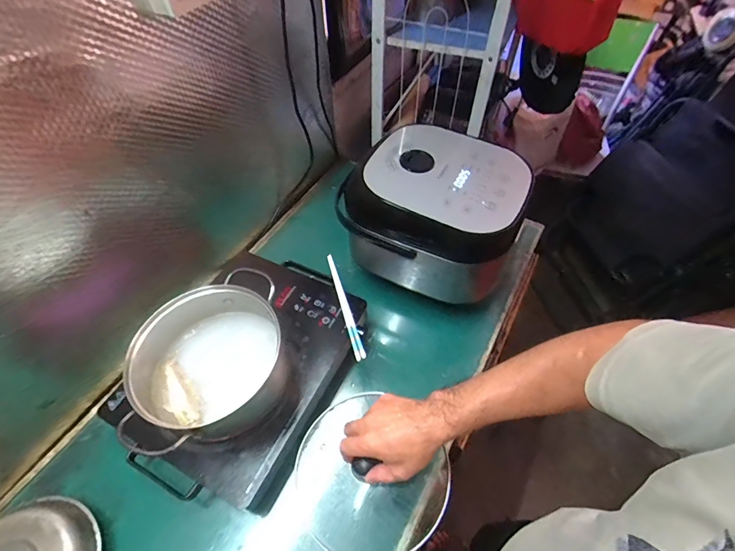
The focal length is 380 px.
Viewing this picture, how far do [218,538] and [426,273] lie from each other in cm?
54.1

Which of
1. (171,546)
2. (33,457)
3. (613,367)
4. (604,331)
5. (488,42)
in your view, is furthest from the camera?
(488,42)

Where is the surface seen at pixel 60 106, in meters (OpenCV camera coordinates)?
(-0.395, -0.217, 0.491)

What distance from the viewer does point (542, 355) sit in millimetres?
427

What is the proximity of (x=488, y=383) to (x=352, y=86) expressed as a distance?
0.895m

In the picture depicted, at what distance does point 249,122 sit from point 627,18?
1.951m

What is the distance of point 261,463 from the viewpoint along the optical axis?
0.569 m

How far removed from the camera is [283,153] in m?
0.922

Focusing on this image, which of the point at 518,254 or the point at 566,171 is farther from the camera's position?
the point at 566,171

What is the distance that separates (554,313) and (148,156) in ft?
6.195

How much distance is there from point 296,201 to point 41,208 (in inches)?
23.58

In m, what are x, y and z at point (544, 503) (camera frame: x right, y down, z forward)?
(0.527, 0.679, 1.137)

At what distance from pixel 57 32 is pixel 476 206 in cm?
60.9

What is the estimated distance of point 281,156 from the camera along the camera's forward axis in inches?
36.39

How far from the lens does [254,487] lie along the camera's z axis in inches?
21.81

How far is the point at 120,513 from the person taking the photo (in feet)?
1.993

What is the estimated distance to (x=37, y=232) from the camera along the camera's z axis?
520mm

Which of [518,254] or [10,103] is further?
[518,254]

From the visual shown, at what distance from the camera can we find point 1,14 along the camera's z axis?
408 millimetres

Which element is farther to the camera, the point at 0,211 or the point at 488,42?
the point at 488,42

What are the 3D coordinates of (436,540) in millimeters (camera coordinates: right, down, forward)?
(218, 835, 1205)

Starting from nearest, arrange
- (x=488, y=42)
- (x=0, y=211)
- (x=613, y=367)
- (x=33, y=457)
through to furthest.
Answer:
(x=613, y=367) → (x=0, y=211) → (x=33, y=457) → (x=488, y=42)

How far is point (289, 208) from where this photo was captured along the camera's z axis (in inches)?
40.79
